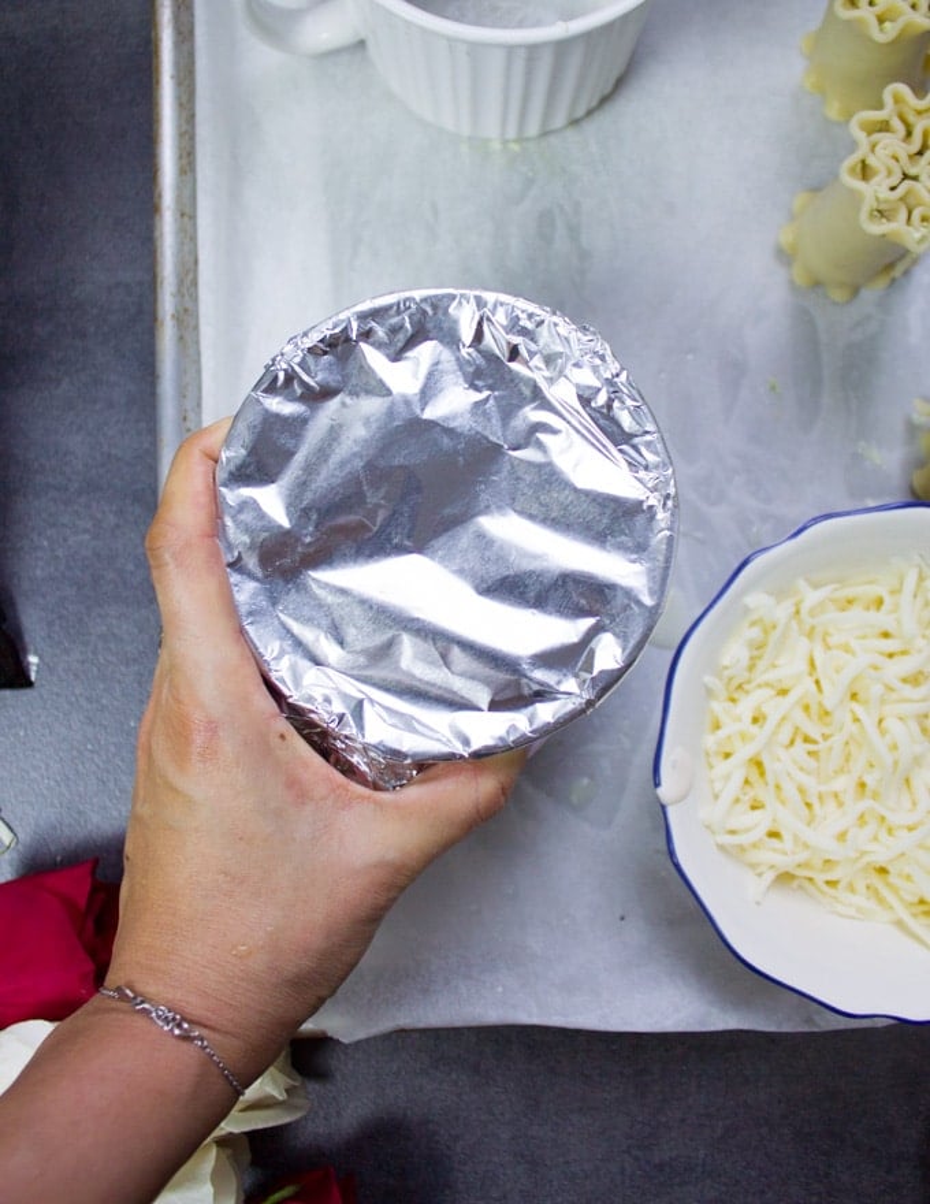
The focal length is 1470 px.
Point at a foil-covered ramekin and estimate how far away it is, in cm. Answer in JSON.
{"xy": [443, 528], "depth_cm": 36.9}
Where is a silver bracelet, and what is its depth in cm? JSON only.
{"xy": [173, 1028], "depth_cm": 39.3}
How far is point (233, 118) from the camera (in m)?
0.49
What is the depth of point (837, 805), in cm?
42.3
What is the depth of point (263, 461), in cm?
36.7
